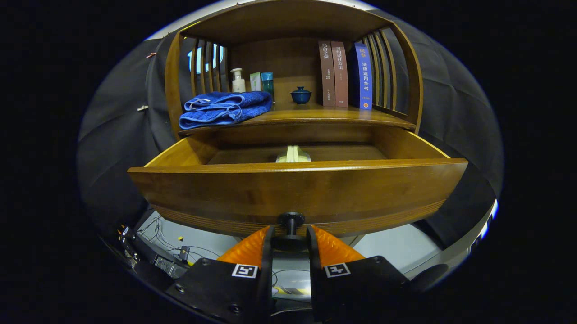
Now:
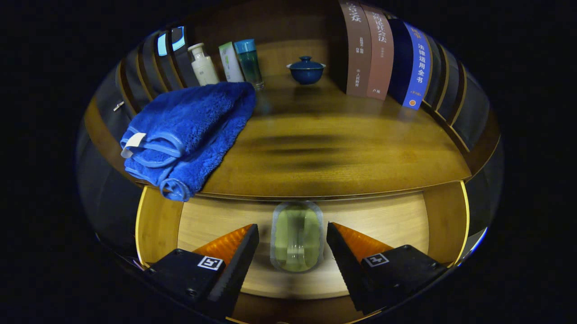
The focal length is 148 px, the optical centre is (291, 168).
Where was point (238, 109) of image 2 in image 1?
[264, 103]
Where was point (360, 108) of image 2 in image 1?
[329, 108]
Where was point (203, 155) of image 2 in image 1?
[248, 109]
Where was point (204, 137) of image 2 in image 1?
[251, 103]
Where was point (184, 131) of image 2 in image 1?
[246, 95]
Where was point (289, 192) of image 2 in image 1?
[289, 118]
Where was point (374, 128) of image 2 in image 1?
[334, 111]
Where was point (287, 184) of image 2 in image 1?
[288, 118]
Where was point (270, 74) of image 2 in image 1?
[279, 101]
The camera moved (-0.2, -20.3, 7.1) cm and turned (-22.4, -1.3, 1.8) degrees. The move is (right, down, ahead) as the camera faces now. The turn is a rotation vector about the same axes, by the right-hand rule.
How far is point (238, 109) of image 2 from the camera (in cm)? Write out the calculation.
Match in image 1: (264, 103)
Lens distortion: too large to triangulate
Depth ≈ 16.1 cm
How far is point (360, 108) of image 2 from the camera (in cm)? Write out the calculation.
Match in image 1: (329, 108)
Lens distortion: too large to triangulate
Depth ≈ 18.1 cm
